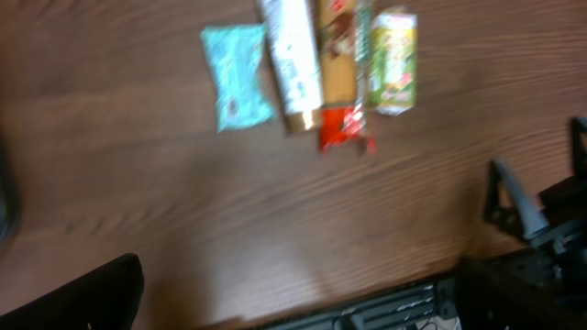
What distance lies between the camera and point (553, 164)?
1.722ft

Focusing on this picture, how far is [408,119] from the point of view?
18.28 inches

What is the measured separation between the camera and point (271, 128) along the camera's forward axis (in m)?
0.42

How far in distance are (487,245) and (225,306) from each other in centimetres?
44.7

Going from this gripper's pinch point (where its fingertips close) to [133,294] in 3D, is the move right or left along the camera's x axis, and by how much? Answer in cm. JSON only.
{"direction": "left", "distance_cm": 4.9}

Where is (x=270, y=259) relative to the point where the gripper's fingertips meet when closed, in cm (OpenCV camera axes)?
(-3.5, 10.5, 34.4)

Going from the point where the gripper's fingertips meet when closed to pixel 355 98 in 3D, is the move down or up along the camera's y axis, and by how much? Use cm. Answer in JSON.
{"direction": "up", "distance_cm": 12.3}

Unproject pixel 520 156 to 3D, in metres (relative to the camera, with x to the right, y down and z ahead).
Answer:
(0.390, -0.017, 0.510)

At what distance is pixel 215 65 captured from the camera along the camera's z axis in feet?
1.25

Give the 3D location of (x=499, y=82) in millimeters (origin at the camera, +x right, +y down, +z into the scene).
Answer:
(340, -140, 490)

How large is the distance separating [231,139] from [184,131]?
0.207ft

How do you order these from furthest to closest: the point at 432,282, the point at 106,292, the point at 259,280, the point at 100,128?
the point at 432,282 → the point at 259,280 → the point at 100,128 → the point at 106,292

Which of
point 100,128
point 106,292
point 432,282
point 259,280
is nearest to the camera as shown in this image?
point 106,292

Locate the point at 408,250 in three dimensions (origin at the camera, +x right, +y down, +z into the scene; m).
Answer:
(0.185, 0.138, 0.483)

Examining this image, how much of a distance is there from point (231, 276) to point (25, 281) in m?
0.26

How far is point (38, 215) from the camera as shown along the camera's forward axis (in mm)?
376

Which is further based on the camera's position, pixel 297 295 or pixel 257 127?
pixel 297 295

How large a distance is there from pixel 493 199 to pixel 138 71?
45.7 centimetres

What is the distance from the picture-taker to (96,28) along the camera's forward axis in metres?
0.37

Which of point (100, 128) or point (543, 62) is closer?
point (100, 128)

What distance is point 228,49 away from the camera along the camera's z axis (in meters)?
0.38

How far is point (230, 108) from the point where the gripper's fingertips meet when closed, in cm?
32.4

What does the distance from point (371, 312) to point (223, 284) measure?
0.23m

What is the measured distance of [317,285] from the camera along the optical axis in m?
0.46

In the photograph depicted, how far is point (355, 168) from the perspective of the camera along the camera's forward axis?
453 mm

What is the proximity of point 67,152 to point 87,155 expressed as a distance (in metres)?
0.02

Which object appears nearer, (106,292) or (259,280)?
(106,292)
